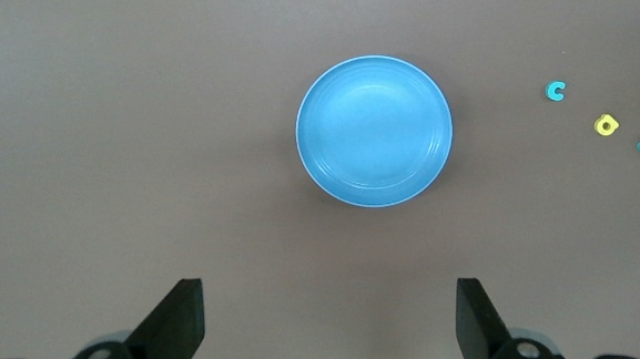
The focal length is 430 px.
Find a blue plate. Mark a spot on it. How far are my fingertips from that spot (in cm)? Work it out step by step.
Where the fingertips would meet: pixel (331, 287), depth ≈ 16.4 cm
Blue plate: pixel (373, 123), depth ≈ 55.7 cm
Forward = object depth - fingertip depth = 55.7 - 16.4 = 39.3 cm
Right of the fingertips ≈ 3.0 cm
Down from the fingertips ≈ -6.5 cm
Straight-line distance = √(forward² + right² + down²) = √(39.3² + 3.0² + (-6.5)²) = 39.9 cm
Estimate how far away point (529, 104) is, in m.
0.56
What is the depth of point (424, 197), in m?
0.58
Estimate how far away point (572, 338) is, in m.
0.63
